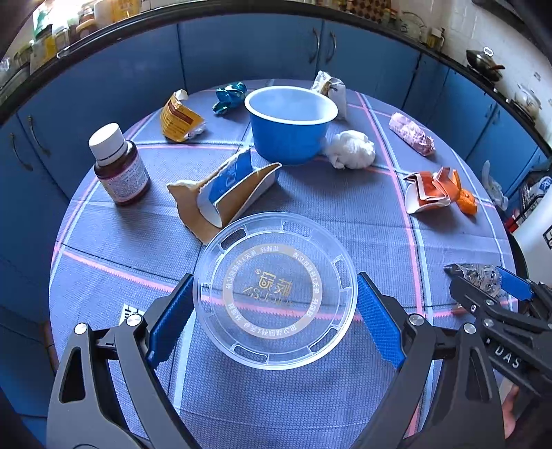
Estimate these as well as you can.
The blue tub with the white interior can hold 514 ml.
Camera distance of the brown bottle @ x=119, y=165? (in centimeters) -> 13.1cm
The point at x=276, y=215 — depth? (in centimeters) -> 12.7cm
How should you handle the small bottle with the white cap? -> Grip it gently around the body and keep it upright so that it doesn't tip or spill.
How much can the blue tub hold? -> The blue tub can hold 514 ml.
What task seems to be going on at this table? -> Picking up and clearing litter
distance from camera to the blue checked tablecloth @ x=344, y=213? (in centimeters) -> 17.0cm
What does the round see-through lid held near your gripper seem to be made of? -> Clear plastic
